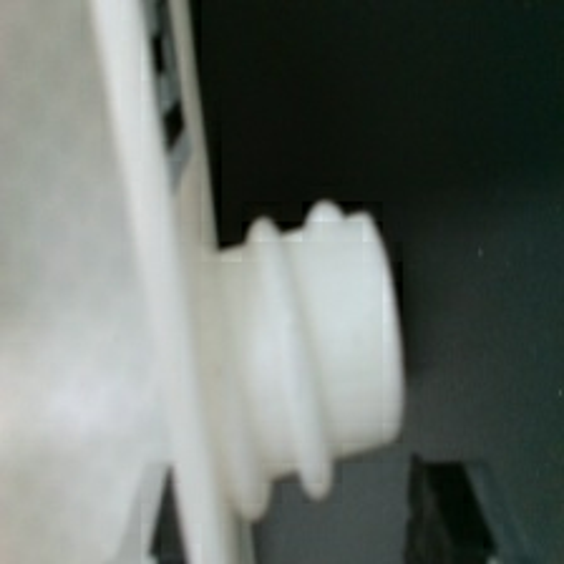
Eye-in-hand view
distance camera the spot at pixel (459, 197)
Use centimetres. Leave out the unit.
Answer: 9.4
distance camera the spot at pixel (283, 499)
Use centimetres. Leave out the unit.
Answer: 10.4
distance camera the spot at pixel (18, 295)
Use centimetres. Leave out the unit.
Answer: 8.6
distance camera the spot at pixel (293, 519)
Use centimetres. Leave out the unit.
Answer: 10.5
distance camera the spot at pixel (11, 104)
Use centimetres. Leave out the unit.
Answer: 7.9
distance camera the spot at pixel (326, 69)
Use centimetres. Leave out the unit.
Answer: 8.5
